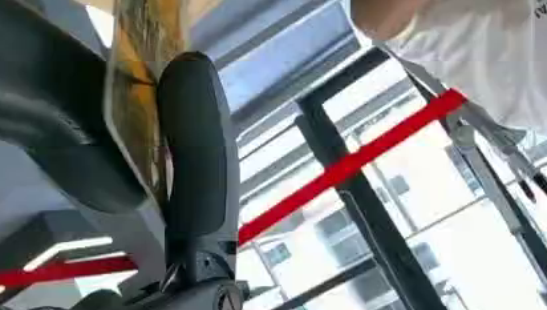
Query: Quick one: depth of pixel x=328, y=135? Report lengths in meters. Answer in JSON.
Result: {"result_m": 3.921}
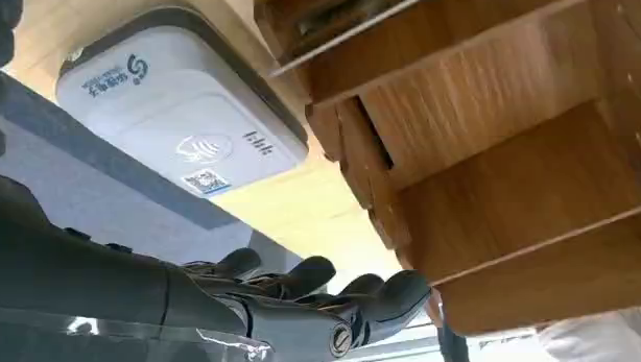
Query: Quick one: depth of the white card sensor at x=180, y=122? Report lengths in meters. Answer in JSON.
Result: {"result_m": 0.232}
